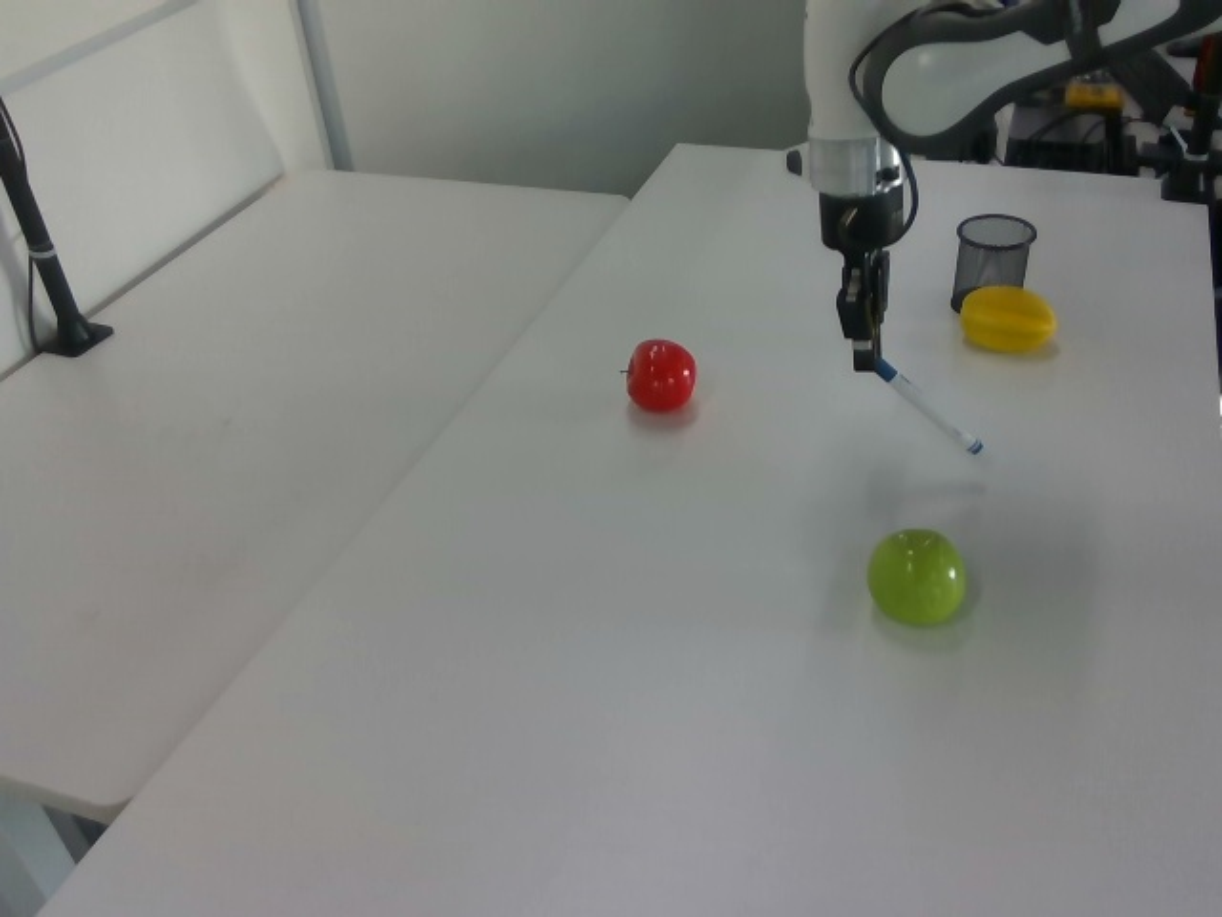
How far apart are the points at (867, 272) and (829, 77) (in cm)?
17.6
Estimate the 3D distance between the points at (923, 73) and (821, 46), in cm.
13.8
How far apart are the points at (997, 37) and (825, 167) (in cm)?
20.7
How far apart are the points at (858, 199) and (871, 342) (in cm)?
13.5
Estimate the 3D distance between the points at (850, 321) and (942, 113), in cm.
23.9
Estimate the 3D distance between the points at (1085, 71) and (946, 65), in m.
0.097
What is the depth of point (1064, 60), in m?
0.833
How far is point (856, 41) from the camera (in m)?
0.957
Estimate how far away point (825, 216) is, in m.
1.056
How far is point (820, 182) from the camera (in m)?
1.034
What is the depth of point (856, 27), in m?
0.952
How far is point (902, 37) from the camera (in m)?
0.872
